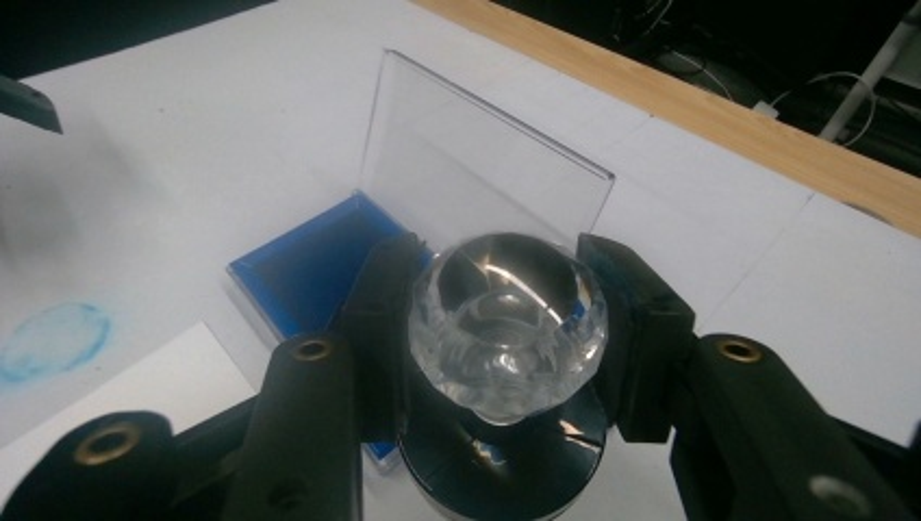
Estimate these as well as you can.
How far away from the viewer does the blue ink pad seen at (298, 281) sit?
From the look of it, the blue ink pad seen at (298, 281) is 0.239 meters from the camera.
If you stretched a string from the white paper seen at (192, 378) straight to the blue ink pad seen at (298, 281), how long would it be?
The white paper seen at (192, 378) and the blue ink pad seen at (298, 281) sit about 0.066 meters from each other.
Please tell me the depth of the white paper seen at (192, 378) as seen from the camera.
The camera is separated from the white paper seen at (192, 378) by 0.219 meters.
